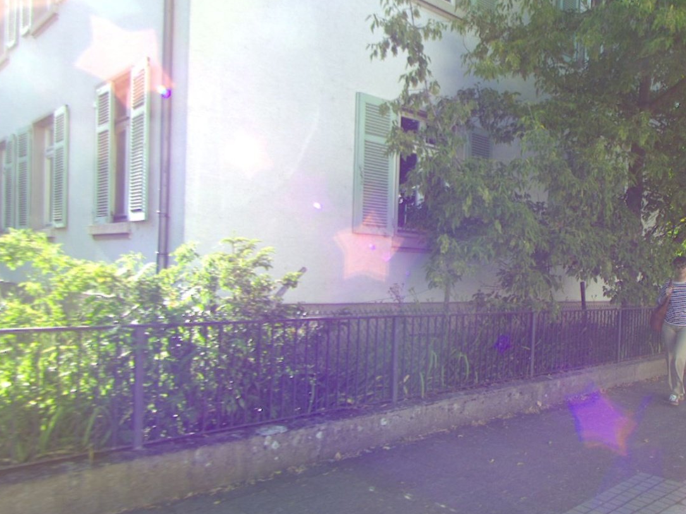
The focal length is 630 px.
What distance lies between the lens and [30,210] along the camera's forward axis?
1153cm

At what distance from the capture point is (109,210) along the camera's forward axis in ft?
29.6

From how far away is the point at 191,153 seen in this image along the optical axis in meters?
6.82

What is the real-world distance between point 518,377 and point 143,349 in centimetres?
410

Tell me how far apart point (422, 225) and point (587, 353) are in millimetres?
2725

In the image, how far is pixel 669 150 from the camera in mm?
7783

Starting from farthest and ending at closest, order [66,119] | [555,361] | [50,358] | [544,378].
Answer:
[66,119] → [555,361] → [544,378] → [50,358]

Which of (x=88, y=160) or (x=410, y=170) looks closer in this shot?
(x=410, y=170)

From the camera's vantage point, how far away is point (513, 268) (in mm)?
7141

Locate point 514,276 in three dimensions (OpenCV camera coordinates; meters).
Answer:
(1.95, 0.22, 6.89)

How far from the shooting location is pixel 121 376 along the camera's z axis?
3936 mm

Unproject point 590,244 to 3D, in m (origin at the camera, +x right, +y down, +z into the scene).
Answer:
(2.95, -0.15, 7.18)

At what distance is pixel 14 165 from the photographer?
40.8ft

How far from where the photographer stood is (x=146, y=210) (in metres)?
7.58

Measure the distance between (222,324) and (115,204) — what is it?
531 centimetres

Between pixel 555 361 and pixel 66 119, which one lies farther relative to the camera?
pixel 66 119

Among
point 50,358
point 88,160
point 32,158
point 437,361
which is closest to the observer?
point 50,358

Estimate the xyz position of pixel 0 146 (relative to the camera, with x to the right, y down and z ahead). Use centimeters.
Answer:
(-695, -217, 1411)

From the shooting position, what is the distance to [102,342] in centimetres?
380

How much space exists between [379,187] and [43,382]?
16.9 ft

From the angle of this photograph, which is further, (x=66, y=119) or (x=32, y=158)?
(x=32, y=158)

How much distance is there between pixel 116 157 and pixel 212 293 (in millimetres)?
4849

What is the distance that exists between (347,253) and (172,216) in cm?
215
